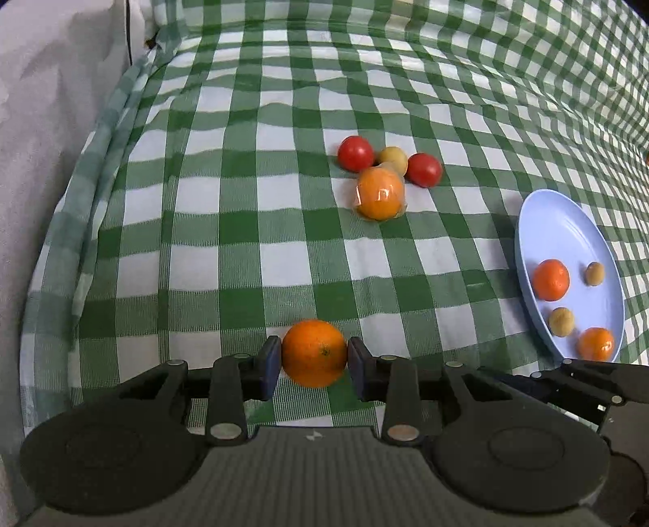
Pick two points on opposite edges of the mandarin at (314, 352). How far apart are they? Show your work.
True size ≈ 3.4 cm
Opposite edges: (314, 319), (314, 388)
Size in pixels = 388 − 319 = 69 px
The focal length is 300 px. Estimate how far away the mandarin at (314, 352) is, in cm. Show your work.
Distance from the camera = focal length × true size / size in pixels = 300 × 3.4 / 69 = 14.8 cm
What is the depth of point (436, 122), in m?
0.29
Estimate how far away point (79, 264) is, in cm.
16.7
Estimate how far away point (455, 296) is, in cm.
21.3
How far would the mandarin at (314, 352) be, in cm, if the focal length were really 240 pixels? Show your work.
Distance from the camera = focal length × true size / size in pixels = 240 × 3.4 / 69 = 11.8 cm
